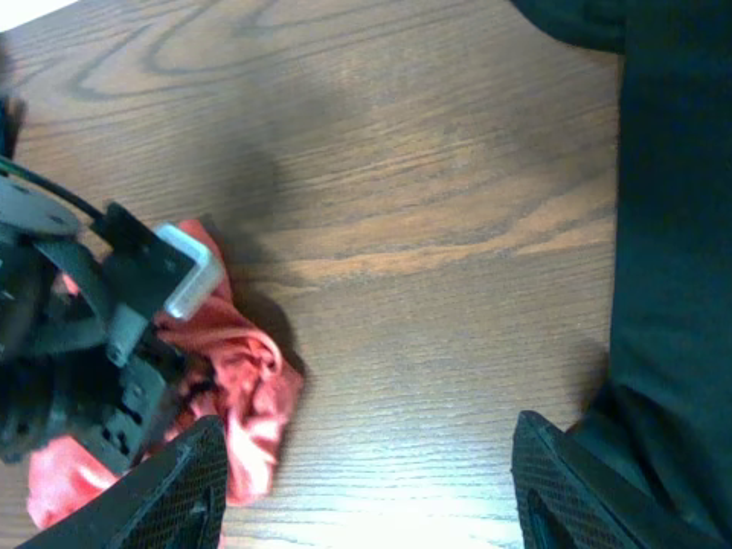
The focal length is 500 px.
Pick the farther one: pixel (494, 218) or pixel (282, 174). Pixel (282, 174).
how much behind pixel (610, 226) is pixel (424, 80)
(in cm) Around 5.8 centimeters.
Could you figure out which of pixel (595, 409) and pixel (298, 386) is farther away? Pixel (298, 386).
Depth estimate for pixel (195, 220), please. (in cm) Around 41.1 centimeters.
